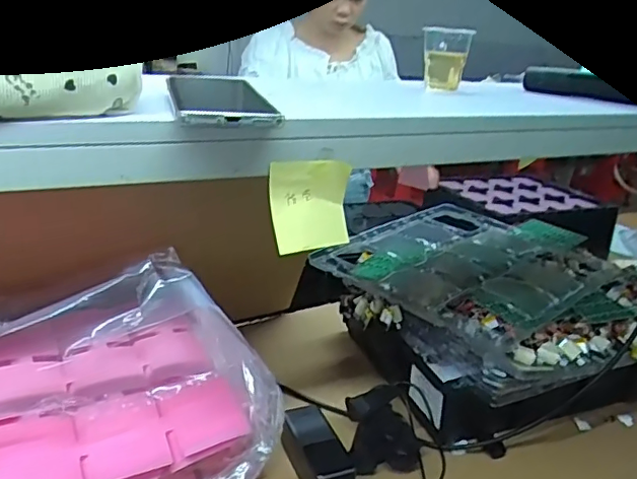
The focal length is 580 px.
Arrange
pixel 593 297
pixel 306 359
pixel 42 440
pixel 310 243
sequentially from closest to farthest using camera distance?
pixel 310 243 → pixel 42 440 → pixel 593 297 → pixel 306 359

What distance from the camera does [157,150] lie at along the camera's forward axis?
1.353 ft

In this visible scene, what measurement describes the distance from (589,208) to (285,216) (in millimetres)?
1117

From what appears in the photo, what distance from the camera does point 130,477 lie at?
55.8 cm

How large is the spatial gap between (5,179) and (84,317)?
350 mm

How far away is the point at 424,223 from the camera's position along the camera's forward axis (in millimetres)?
1001

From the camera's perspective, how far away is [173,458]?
573 mm

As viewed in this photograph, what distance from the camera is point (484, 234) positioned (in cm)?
99.9

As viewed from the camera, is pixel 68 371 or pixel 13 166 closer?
pixel 13 166

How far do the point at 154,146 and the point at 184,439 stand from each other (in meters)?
0.321

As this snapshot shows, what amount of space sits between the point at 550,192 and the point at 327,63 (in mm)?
653

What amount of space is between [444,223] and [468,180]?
0.626 m

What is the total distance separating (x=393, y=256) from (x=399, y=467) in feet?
0.989

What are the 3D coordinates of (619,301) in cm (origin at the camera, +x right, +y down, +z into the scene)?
(44.3, 9.2, 84.7)

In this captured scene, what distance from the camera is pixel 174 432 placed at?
1.923ft

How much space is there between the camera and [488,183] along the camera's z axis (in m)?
1.539

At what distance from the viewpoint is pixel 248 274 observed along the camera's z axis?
1034 millimetres

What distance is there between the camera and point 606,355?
29.10 inches

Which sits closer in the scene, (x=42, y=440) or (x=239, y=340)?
(x=42, y=440)

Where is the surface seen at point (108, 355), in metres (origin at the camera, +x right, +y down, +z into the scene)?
(-0.249, 0.138, 0.681)

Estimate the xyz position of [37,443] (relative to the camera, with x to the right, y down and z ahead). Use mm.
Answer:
(-270, 196, 553)

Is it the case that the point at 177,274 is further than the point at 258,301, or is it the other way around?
the point at 258,301

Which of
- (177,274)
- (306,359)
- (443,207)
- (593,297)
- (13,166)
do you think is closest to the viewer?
(13,166)
